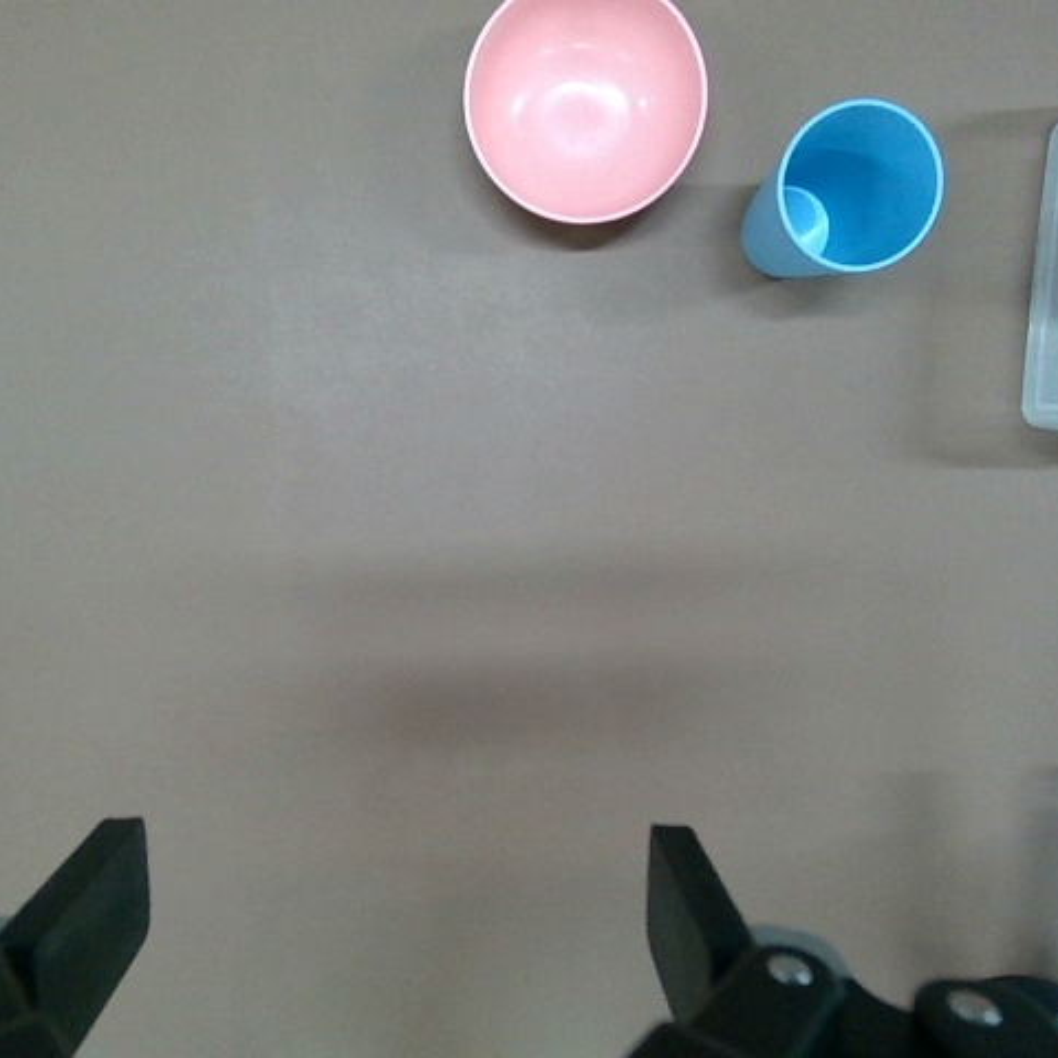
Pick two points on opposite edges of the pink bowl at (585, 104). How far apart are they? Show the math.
Actual size ≈ 13.5 cm
Edges: (466, 113), (706, 113)
Size in pixels = 706 - 466 = 240 px
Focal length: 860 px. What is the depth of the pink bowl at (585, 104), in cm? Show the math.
Distance = focal length × actual size / size in pixels = 860 × 13.5 / 240 = 48.4 cm
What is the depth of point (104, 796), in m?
0.583
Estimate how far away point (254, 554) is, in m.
0.560
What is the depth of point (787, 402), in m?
0.542
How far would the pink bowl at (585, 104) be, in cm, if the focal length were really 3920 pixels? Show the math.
Distance = focal length × actual size / size in pixels = 3920 × 13.5 / 240 = 220.5 cm
